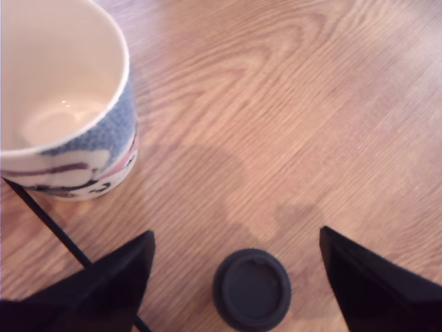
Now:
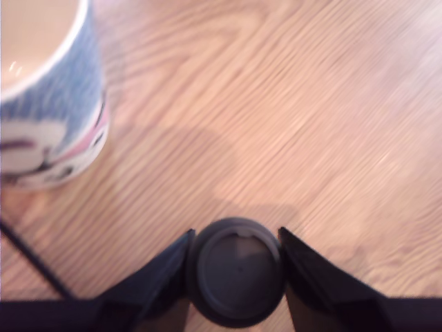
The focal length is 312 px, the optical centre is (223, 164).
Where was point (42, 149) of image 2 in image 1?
[91, 170]
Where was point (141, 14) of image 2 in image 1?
[165, 58]
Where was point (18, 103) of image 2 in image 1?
[82, 138]
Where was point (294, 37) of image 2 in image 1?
[294, 73]
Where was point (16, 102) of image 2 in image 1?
[81, 137]
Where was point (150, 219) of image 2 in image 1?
[170, 226]
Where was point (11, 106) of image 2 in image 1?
[77, 140]
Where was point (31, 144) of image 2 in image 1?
[85, 167]
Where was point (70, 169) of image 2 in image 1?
[109, 183]
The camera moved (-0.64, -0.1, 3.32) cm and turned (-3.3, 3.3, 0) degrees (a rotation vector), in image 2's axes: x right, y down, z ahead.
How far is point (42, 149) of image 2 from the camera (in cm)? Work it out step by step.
Same point in image 1: (91, 170)
Lens distortion: small
Without the rotation = (91, 170) rotated by (3.3, -3.3, 0) degrees = (69, 152)
Disparity in x = 69 - 42 = 27 px
Pixels from centre = 69 - 223 = -154 px
Depth = (focal length * move right - pixels from centre * move ahead) / disparity = (312 * (-0.64) - (-154) * 3.32) / 27 = (-199.68 - (-511.28)) / 27 = 311.6 / 27 = 11.5 cm
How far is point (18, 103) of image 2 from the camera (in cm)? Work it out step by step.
Same point in image 1: (82, 138)
Lens distortion: small
Without the rotation = (82, 138) rotated by (3.3, -3.3, 0) degrees = (59, 119)
Disparity in x = 59 - 18 = 41 px
Pixels from centre = 59 - 223 = -164 px
Depth = (focal length * move right - pixels from centre * move ahead) / disparity = (312 * (-0.64) - (-164) * 3.32) / 41 = (-199.68 - (-544.48)) / 41 = 344.8 / 41 = 8.4 cm
